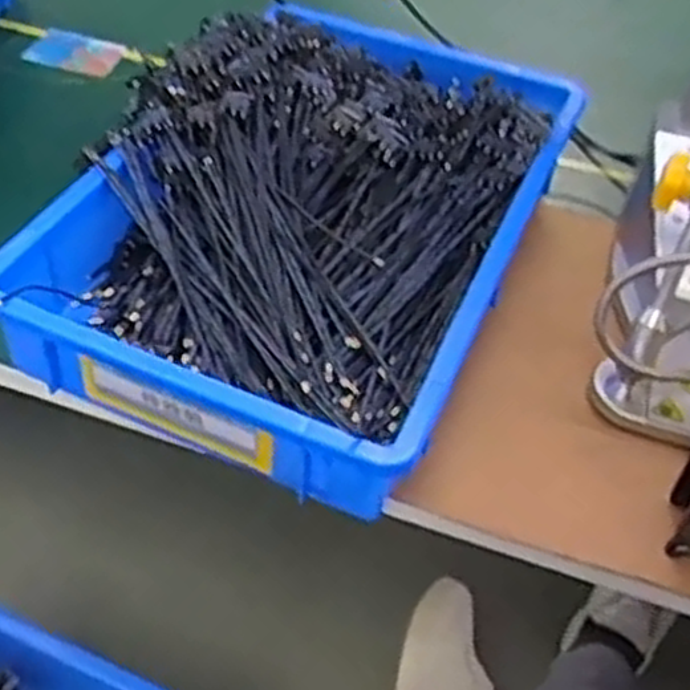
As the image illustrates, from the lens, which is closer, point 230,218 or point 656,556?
point 656,556

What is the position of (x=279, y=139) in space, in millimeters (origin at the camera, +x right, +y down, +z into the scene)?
(-49, -153, 722)

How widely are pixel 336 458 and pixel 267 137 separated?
286 millimetres

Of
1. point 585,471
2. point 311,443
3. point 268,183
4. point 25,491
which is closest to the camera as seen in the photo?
point 311,443

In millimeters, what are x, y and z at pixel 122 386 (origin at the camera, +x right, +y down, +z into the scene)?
(-135, 24, 599)

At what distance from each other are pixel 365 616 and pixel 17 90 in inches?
32.10

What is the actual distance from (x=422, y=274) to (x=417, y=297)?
0.020 metres

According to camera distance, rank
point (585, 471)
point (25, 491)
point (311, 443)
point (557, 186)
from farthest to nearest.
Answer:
point (25, 491), point (557, 186), point (585, 471), point (311, 443)

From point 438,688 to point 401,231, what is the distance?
451 mm

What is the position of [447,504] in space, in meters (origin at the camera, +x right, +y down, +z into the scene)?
(0.060, 0.093, 0.601)

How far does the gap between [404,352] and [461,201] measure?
5.09 inches

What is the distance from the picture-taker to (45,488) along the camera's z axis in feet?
4.504

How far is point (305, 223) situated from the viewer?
69.2 cm

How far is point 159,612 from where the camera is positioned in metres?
1.294

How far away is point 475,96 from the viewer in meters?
0.781

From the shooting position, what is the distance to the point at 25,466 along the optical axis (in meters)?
1.416

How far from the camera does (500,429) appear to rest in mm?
631

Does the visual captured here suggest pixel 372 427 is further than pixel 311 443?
Yes

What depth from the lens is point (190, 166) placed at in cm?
69.1

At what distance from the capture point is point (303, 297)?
660mm

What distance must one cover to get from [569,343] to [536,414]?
0.068 meters

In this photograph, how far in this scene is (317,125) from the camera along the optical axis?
74.0cm

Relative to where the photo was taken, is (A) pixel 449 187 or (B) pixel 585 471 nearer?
(B) pixel 585 471
